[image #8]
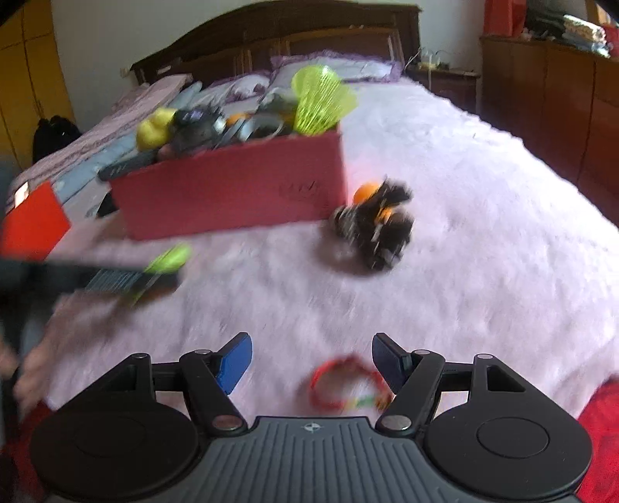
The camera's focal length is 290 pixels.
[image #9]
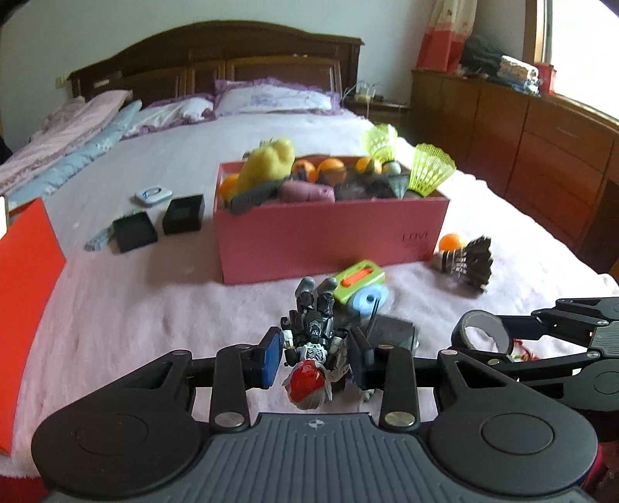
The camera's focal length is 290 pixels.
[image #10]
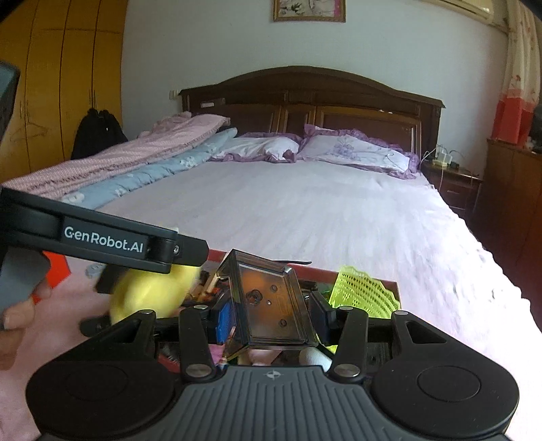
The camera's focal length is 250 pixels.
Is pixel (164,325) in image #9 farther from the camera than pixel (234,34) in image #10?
no
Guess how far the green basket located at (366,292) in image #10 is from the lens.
165 millimetres
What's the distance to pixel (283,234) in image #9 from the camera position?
294 millimetres
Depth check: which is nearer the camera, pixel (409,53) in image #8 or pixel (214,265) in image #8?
pixel (214,265) in image #8
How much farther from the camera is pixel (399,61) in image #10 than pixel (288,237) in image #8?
1030 millimetres
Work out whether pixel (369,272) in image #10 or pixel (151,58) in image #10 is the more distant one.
pixel (151,58) in image #10
